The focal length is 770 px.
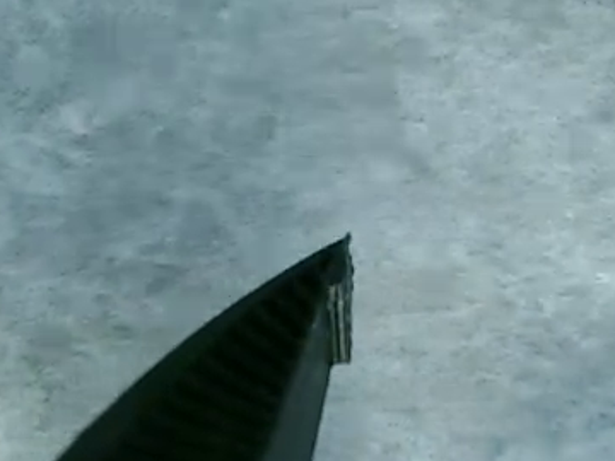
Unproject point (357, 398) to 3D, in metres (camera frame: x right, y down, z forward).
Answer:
(0.014, 0.045, 0.211)

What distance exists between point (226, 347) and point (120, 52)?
0.11 meters

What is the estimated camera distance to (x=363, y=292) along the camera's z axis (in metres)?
0.20

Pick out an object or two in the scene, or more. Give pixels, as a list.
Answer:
- tabletop [532, 7]

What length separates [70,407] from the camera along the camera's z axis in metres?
0.23

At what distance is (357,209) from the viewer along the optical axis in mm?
191

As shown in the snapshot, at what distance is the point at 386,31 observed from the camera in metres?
0.17

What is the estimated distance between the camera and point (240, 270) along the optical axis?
204mm

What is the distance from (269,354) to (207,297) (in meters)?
0.10

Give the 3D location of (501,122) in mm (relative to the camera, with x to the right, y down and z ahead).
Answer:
(45, -25, 174)

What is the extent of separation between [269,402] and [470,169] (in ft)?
0.32

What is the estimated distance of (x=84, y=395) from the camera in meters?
0.23

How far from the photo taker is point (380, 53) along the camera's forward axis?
6.87 inches

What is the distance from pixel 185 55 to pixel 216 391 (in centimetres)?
10.7

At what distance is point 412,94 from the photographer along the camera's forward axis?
177 millimetres
